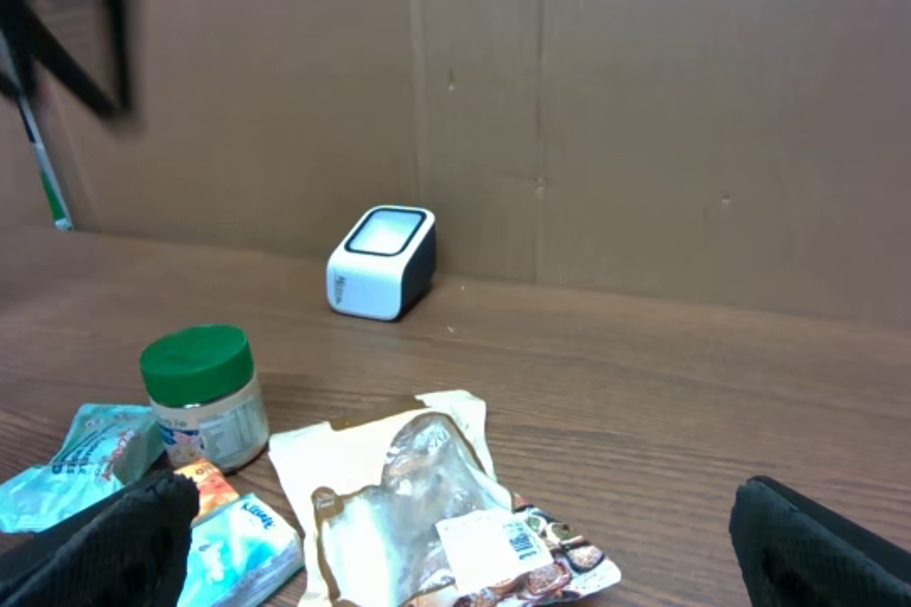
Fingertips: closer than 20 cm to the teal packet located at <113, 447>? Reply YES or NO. NO.
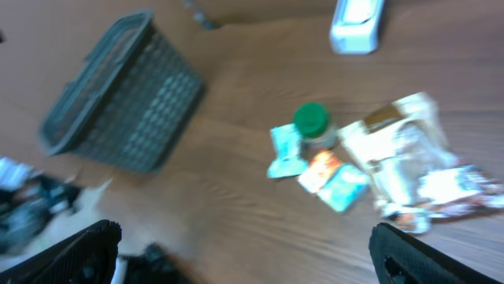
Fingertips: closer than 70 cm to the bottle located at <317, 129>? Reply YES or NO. YES.
